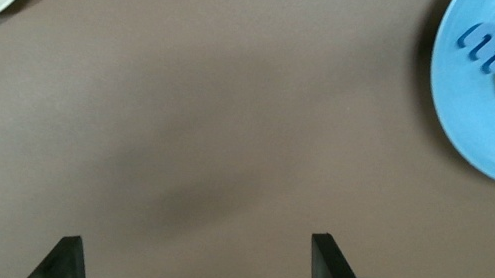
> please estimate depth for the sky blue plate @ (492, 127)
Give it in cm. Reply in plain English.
The depth is 29.5 centimeters.
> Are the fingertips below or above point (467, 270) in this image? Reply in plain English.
In the image, the fingertips are above point (467, 270).
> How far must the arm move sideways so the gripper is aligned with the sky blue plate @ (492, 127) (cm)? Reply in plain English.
Just about 21.9 centimeters to the right.
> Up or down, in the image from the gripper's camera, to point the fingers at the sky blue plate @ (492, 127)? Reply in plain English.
I'd say up.
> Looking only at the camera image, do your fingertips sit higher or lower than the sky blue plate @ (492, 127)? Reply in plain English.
The fingertips are lower in the camera image.
